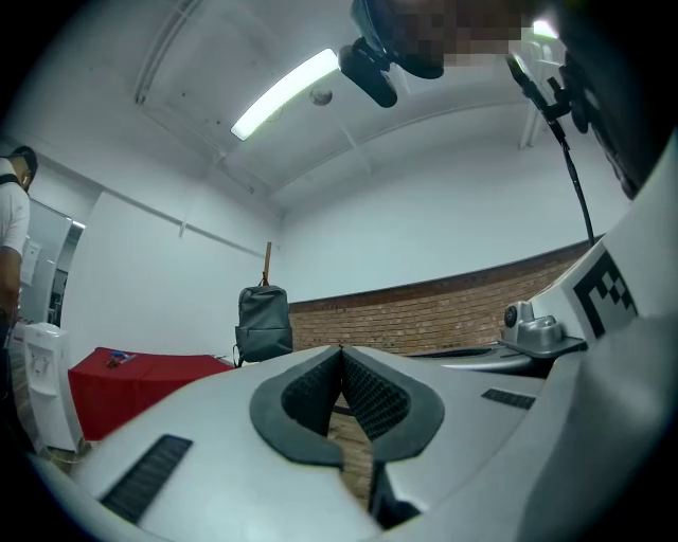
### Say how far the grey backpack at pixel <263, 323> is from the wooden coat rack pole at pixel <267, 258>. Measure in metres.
0.46 m

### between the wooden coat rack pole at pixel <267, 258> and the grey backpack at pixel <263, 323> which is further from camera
the wooden coat rack pole

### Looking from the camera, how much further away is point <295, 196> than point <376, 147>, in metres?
0.67 m

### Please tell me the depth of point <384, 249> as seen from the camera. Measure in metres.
1.60 m

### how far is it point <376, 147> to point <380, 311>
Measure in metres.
1.89 m

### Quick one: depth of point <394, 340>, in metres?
1.48 m

